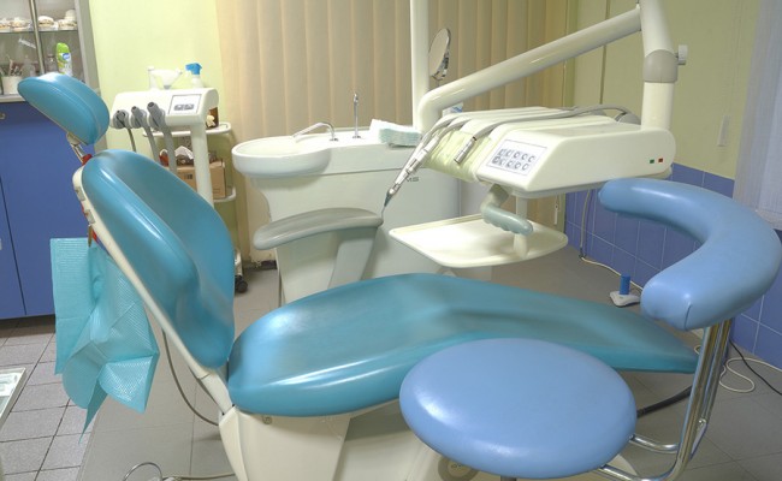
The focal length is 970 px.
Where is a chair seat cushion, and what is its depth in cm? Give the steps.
Pixel: (415, 328)
Opposite edges: (231, 357), (682, 343)
Span in the image = sqrt((682 - 231)^2 + (357 - 343)^2) = 451 px
Real span ≈ 112.8 cm
Distance from the camera = focal length * real span / span in the image = 970 * 112.8 / 451 = 242.6 cm
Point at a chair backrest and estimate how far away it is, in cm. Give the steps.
Pixel: (152, 225)
Opposite edges: (48, 73), (229, 352)
Span in the image = sqrt((229 - 48)^2 + (352 - 73)^2) = 333 px
Real span ≈ 74.3 cm
Distance from the camera = focal length * real span / span in the image = 970 * 74.3 / 333 = 216.4 cm
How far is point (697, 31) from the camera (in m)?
3.742
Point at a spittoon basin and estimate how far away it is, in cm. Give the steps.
Pixel: (312, 154)
Opposite edges: (233, 159), (410, 149)
Span in the image = sqrt((410 - 233)^2 + (159 - 149)^2) = 177 px
Real span ≈ 54.2 cm
Distance from the camera = focal length * real span / span in the image = 970 * 54.2 / 177 = 297.0 cm
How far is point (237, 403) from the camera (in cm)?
228.7
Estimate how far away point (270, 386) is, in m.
2.246
